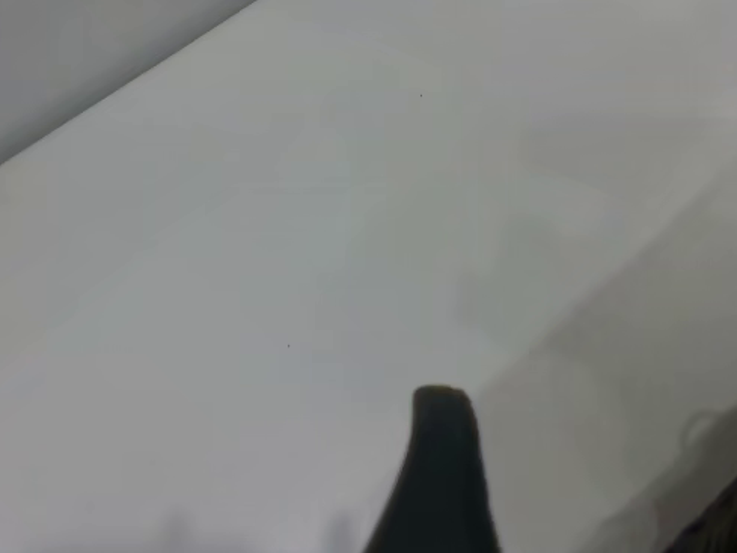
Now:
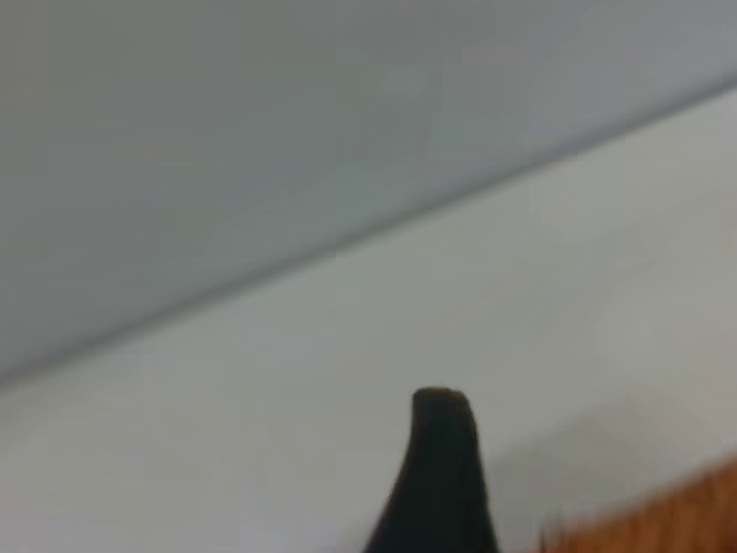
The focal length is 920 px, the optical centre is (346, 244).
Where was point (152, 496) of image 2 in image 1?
[140, 410]
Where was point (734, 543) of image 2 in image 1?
out of view
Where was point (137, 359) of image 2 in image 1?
[54, 194]
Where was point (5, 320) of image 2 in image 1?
out of view
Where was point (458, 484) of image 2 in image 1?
on the gripper
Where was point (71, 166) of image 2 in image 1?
out of view
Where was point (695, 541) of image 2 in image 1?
out of view
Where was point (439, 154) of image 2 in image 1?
out of view
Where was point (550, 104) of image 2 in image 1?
out of view
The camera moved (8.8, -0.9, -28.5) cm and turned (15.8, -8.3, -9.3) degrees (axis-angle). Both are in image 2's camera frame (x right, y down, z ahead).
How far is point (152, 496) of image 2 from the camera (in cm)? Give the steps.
In image 1: (140, 410)
Lens distortion: small
Corrected for the turn = (140, 410) rotated by (-15.8, 8.3, 9.3) degrees = (218, 656)
Parallax in y = 656 - 496 = 160 px
Pixels from centre = 656 - 244 = 412 px
Depth = (focal length * move down - pixels from centre * move ahead) / parallax = (920 * (-0.9) - 412 * (-28.5)) / 160 = (-828 - (-11742)) / 160 = 10914 / 160 = 68.2 cm
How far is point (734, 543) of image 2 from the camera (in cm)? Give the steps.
In image 1: out of view, so can't triangulate
Estimated depth ≈ 59.5 cm
